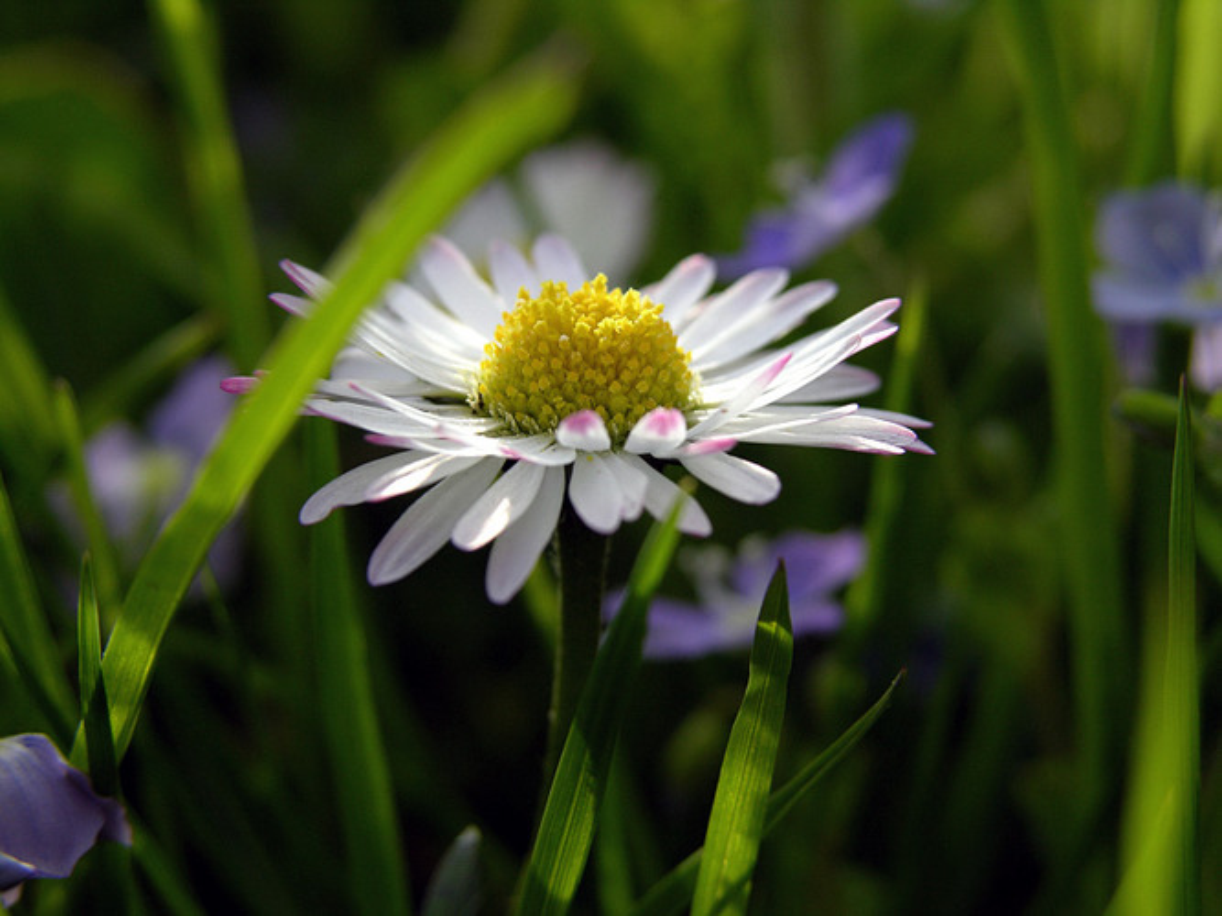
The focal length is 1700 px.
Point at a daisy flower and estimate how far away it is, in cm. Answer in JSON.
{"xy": [581, 400], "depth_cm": 6.0}
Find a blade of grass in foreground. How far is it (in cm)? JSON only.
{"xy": [317, 347], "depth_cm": 4.7}
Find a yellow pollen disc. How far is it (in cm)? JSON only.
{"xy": [581, 359], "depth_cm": 6.1}
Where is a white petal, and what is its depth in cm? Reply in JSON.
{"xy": [381, 480], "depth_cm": 5.4}
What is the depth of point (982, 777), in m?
0.07
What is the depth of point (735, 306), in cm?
6.7
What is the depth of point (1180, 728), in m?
0.05
